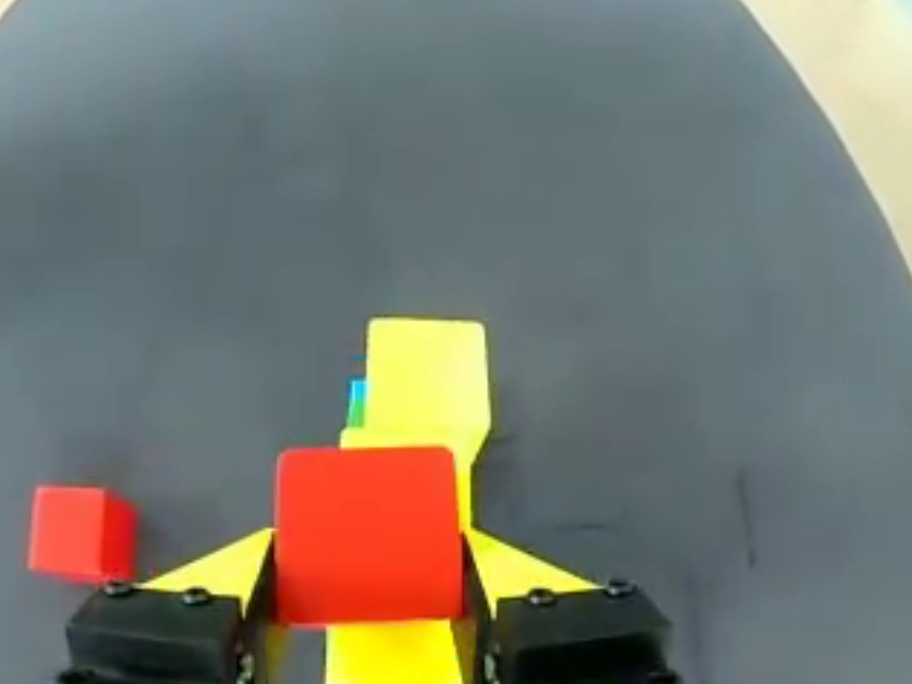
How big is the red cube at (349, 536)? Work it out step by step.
True size ≈ 3.1 cm
Edges: (275, 536), (460, 536)
Size in pixels = 460 − 275 = 185 px
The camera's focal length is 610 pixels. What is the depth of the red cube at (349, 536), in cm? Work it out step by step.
Depth = focal length × true size / size in pixels = 610 × 3.1 / 185 = 10.2 cm
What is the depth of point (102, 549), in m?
0.178
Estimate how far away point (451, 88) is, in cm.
34.4
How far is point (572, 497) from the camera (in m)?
0.218
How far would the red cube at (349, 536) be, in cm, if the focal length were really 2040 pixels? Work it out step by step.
Depth = focal length × true size / size in pixels = 2040 × 3.1 / 185 = 34.2 cm
